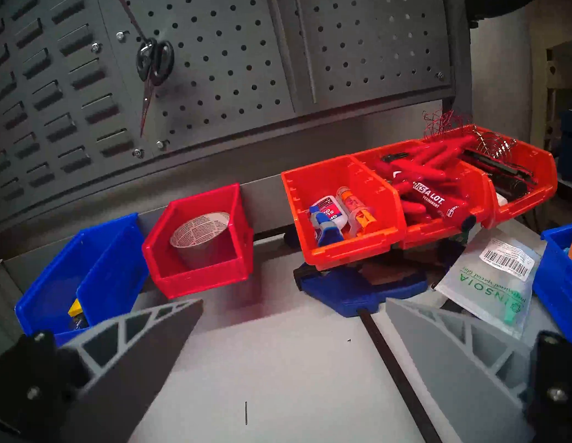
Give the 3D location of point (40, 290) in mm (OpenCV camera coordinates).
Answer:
(-293, 80, 273)

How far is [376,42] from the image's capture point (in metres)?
0.338

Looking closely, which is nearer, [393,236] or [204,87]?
[393,236]

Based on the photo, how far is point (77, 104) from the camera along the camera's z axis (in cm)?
33.1

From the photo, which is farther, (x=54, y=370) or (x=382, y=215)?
(x=382, y=215)

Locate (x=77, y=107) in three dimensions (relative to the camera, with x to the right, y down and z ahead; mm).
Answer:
(-291, -160, 332)

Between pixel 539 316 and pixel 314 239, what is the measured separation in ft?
0.897

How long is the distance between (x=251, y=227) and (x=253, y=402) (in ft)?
0.777

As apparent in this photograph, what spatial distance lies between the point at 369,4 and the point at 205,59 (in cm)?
22.7

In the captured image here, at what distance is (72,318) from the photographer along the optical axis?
310 mm

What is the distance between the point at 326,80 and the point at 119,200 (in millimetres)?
438

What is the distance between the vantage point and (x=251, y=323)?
35.8 centimetres

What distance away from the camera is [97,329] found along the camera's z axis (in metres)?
0.070

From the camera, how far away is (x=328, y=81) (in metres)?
0.356

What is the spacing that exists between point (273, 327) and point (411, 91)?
39.3 cm

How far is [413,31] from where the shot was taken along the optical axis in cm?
33.3

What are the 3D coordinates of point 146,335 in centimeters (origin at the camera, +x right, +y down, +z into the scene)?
(-4.0, 3.3, 7.3)

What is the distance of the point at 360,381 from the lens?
250mm

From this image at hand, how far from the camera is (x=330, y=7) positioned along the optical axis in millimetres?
314

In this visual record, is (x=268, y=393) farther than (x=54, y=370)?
Yes

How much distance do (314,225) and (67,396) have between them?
266 millimetres

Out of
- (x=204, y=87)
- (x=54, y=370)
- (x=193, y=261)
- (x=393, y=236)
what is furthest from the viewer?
(x=204, y=87)

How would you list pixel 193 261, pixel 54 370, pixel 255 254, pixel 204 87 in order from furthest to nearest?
1. pixel 255 254
2. pixel 204 87
3. pixel 193 261
4. pixel 54 370
